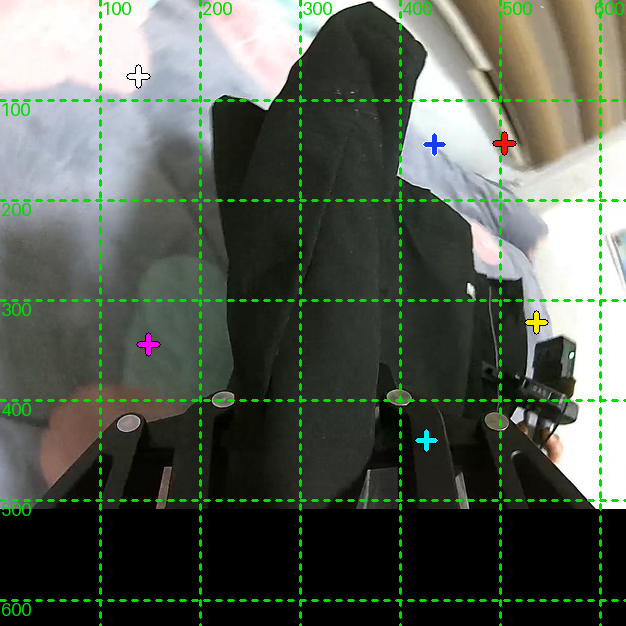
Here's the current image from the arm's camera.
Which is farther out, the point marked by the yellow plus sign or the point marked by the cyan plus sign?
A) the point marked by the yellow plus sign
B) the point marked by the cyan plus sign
A
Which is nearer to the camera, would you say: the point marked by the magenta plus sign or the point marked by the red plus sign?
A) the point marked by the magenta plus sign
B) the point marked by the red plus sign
A
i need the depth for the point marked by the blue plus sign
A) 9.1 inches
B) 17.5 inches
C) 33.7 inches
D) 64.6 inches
C
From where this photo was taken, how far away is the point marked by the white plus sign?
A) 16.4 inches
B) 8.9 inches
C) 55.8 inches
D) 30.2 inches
B
